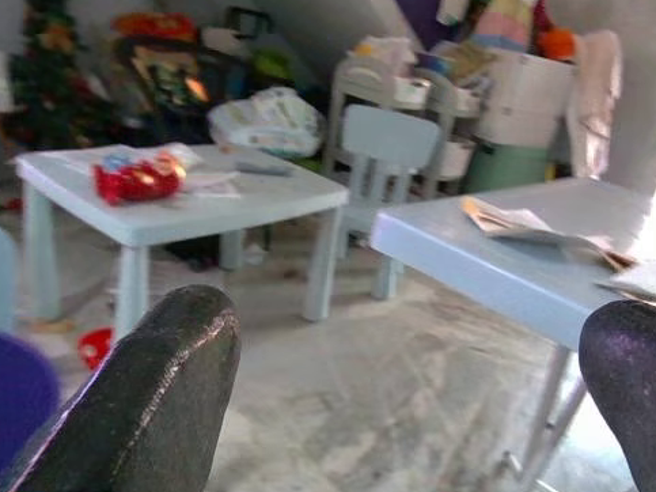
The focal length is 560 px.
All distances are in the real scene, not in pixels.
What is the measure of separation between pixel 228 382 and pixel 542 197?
2.652 feet

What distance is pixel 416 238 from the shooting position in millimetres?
566

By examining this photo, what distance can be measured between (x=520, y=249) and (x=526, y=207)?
7.84 inches

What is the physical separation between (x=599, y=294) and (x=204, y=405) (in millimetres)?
486

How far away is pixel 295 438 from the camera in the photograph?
4.098 ft

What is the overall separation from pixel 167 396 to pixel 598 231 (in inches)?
28.89

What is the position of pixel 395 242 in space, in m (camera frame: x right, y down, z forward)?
(0.072, -0.004, 0.583)

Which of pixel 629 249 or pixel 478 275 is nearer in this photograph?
pixel 478 275

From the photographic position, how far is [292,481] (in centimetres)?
113.3

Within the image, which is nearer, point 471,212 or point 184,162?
point 471,212

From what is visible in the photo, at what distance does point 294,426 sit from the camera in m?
1.285

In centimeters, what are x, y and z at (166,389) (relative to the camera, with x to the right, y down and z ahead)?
(-2.0, 1.8, 7.0)

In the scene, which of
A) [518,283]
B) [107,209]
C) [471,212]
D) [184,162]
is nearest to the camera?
[518,283]

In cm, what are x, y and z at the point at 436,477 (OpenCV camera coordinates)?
(24.3, 52.1, 119.9)

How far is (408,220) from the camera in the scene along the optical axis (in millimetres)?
581

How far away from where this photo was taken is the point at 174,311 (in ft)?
0.282

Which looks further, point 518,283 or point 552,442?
point 552,442

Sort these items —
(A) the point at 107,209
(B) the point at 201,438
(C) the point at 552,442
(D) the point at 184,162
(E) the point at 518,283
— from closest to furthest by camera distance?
(B) the point at 201,438
(E) the point at 518,283
(C) the point at 552,442
(A) the point at 107,209
(D) the point at 184,162

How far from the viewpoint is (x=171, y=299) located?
0.094 metres

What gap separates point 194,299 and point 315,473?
1.173 m

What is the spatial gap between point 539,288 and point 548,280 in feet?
0.071

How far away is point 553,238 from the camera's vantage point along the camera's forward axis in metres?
0.588

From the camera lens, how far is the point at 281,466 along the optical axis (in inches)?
45.97
